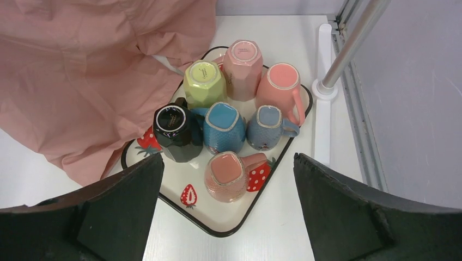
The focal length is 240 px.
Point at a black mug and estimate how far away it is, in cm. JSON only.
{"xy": [177, 130], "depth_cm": 36.4}
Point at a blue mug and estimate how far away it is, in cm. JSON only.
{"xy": [267, 127], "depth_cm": 39.2}
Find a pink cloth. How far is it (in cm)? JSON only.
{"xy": [85, 89], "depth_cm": 47.6}
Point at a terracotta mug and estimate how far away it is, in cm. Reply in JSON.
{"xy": [278, 92], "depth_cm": 41.1}
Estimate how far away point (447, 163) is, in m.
0.346
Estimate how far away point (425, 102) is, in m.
0.379
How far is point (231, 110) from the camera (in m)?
0.384
